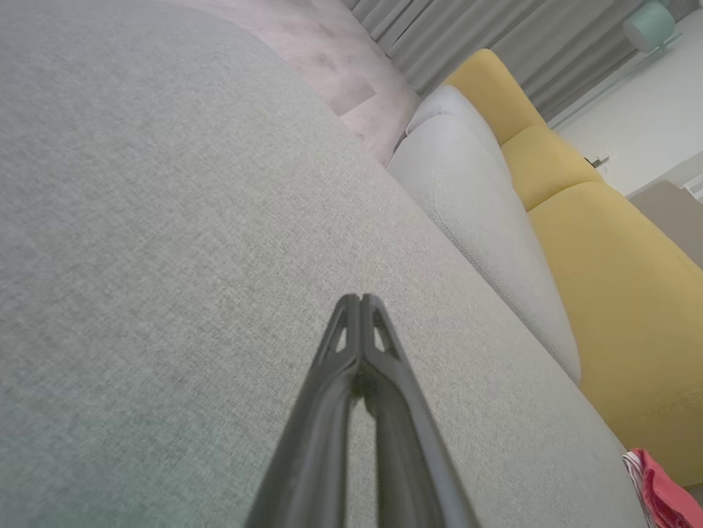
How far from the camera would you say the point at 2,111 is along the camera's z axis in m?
0.145

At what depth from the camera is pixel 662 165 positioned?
1631mm

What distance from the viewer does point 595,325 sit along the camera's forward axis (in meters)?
0.881

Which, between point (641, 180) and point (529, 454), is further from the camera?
point (641, 180)

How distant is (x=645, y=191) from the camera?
160.5cm

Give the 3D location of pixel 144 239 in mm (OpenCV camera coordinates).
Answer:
(-90, -11, 156)

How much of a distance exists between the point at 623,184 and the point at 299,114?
2.014m

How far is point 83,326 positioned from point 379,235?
0.214 meters

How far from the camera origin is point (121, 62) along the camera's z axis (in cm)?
21.1

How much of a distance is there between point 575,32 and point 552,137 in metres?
1.556

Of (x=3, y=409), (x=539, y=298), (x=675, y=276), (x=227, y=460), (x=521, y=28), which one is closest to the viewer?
(x=3, y=409)

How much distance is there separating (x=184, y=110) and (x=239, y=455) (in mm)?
197

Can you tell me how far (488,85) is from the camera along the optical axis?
2503 mm

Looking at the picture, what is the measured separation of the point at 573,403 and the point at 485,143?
1.578 meters

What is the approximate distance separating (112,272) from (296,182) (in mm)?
143

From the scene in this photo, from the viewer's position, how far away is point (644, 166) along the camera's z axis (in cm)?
172.9

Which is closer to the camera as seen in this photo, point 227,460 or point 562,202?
point 227,460

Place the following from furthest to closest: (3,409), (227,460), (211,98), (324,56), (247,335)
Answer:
(324,56), (211,98), (247,335), (227,460), (3,409)

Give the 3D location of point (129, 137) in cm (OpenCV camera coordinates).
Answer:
(-11.1, -6.3, 18.1)

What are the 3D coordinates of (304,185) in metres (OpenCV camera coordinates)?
(-0.034, -0.057, 0.262)

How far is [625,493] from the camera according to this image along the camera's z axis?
0.385 metres

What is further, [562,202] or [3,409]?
[562,202]

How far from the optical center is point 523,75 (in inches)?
123.65
